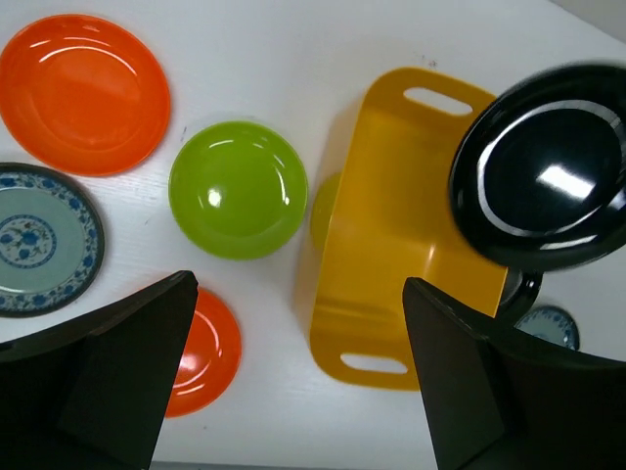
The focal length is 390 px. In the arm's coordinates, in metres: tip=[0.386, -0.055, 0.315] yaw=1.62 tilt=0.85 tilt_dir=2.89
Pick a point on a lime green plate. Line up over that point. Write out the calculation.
Lime green plate: at (238, 178)
Where the gripper would land: (225, 232)
Gap right in the picture: about 0.015 m
Gap up in the picture: about 0.060 m
Picture right, in the arm's axes = (cos(yaw), sin(yaw)) = (cos(1.62), sin(1.62)) = (-0.049, 0.999)
Picture up, in the arm's axes = (-sin(yaw), cos(yaw)) = (-0.999, -0.049)
Move = gap right * picture right + gap up * picture up = 0.015 * (-0.049, 0.999) + 0.060 * (-0.999, -0.049) = (-0.061, 0.012) m
Target = tip + move = (0.386, -0.055) + (-0.061, 0.012) = (0.325, -0.043) m
Distance to move = sqrt((-0.061)^2 + 0.012^2) = 0.062 m
Already lined up (within 0.02 m)? 0.062 >= 0.02, so no
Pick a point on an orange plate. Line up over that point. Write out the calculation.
Orange plate: at (211, 354)
Where the gripper would land: (225, 232)
Gap right in the picture: about -0.017 m
Gap up in the picture: about -0.141 m
Picture right, in the arm's axes = (cos(yaw), sin(yaw)) = (cos(1.62), sin(1.62)) = (-0.049, 0.999)
Picture up, in the arm's axes = (-sin(yaw), cos(yaw)) = (-0.999, -0.049)
Move = gap right * picture right + gap up * picture up = -0.017 * (-0.049, 0.999) + (-0.141) * (-0.999, -0.049) = (0.142, -0.010) m
Target = tip + move = (0.386, -0.055) + (0.142, -0.010) = (0.528, -0.065) m
Distance to move = sqrt(0.142^2 + (-0.010)^2) = 0.142 m
Already lined up (within 0.02 m)? 0.142 >= 0.02, so no
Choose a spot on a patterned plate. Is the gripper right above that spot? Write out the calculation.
Patterned plate: at (51, 225)
Where the gripper would land: (225, 232)
Gap right in the picture: about -0.172 m
Gap up in the picture: about 0.009 m
Picture right, in the arm's axes = (cos(yaw), sin(yaw)) = (cos(1.62), sin(1.62)) = (-0.049, 0.999)
Picture up, in the arm's axes = (-sin(yaw), cos(yaw)) = (-0.999, -0.049)
Move = gap right * picture right + gap up * picture up = -0.172 * (-0.049, 0.999) + 0.009 * (-0.999, -0.049) = (-0.001, -0.172) m
Target = tip + move = (0.386, -0.055) + (-0.001, -0.172) = (0.385, -0.227) m
Distance to move = sqrt((-0.001)^2 + (-0.172)^2) = 0.172 m
Lined up (within 0.02 m)? 0.172 >= 0.02, so no
